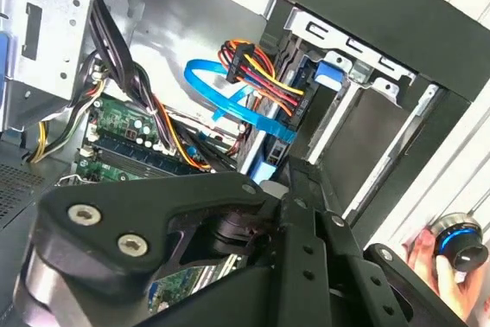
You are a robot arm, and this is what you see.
How wide does the hand have to open to take the blue-lit knob?
6.7 cm.
